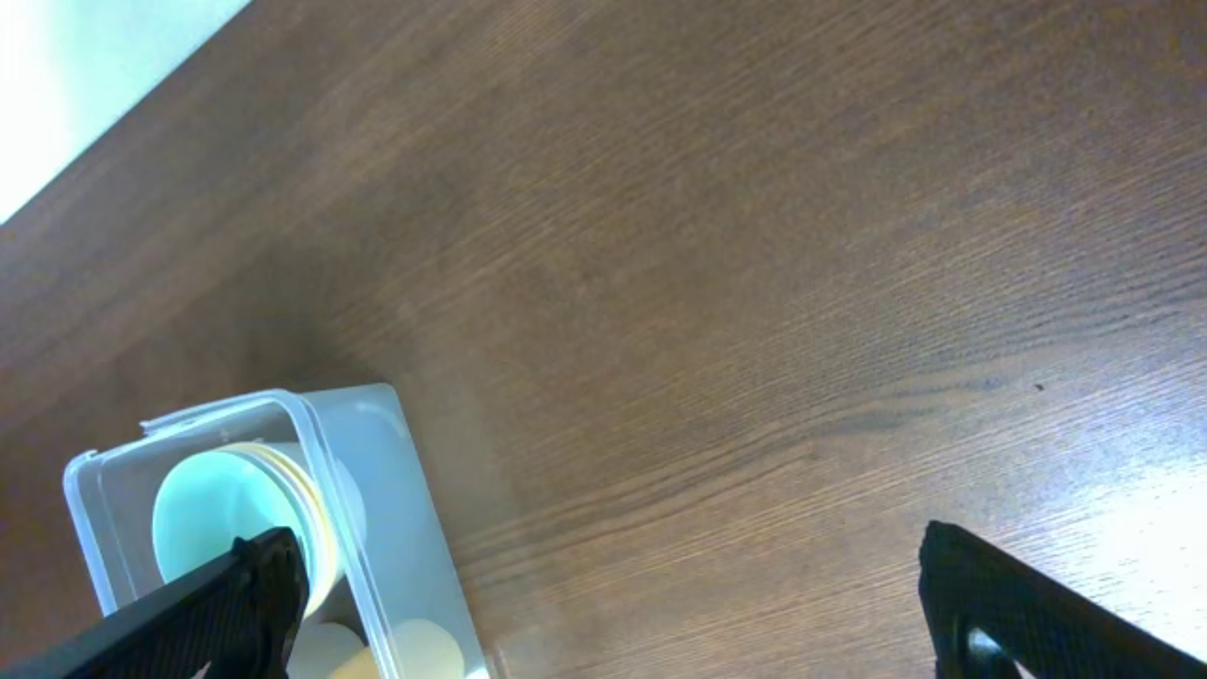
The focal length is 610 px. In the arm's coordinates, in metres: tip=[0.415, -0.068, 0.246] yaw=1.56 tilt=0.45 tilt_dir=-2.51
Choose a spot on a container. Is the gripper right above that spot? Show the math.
Container: pixel (346, 425)
Where the gripper would land: (731, 369)
Error right in the picture ≈ -0.203 m
Error up in the picture ≈ -0.031 m
Picture right, in the arm's axes = (cos(yaw), sin(yaw)) = (cos(1.56), sin(1.56)) = (0.011, 1.000)
Picture up, in the arm's axes = (-sin(yaw), cos(yaw)) = (-1.000, 0.011)
Move = error right × picture right + error up × picture up = -0.203 × (0.011, 1.000) + (-0.031) × (-1.000, 0.011) = (0.029, -0.203) m
New position = tip + move = (0.415, -0.068) + (0.029, -0.203) = (0.444, -0.271) m
Distance to move = √(0.029² + (-0.203)²) = 0.205 m
Lined up (within 0.02 m)? 0.205 ≥ 0.02, so no
